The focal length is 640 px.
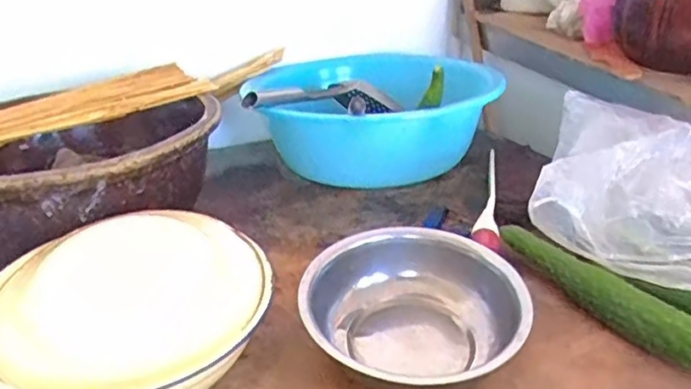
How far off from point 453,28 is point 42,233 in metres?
0.898

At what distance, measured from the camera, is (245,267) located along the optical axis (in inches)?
22.67

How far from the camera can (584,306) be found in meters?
0.629

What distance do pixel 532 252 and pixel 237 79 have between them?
0.565 m

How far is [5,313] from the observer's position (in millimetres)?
540

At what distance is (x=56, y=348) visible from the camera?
49.9 centimetres

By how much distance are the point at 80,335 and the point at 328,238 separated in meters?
0.325

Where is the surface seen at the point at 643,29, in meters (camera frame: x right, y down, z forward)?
(0.391, -0.217, 0.839)

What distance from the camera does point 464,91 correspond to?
1030 mm

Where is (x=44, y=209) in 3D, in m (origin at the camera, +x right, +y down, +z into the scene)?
(-0.293, 0.014, 0.624)

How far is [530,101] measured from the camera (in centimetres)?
112.6

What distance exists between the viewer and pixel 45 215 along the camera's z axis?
2.055 feet

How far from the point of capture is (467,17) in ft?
3.959

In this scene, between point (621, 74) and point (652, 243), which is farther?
point (621, 74)

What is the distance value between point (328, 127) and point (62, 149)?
0.365 meters

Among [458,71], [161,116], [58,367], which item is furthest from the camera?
[458,71]

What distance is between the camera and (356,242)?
0.620 metres

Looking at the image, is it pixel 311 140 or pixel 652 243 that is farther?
pixel 311 140

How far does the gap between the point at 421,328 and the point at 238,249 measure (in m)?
0.191

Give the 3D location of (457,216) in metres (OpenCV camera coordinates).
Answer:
(0.139, 0.027, 0.798)

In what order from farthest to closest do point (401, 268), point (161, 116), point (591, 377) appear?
point (161, 116)
point (401, 268)
point (591, 377)

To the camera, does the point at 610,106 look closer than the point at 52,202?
No

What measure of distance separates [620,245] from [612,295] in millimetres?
70
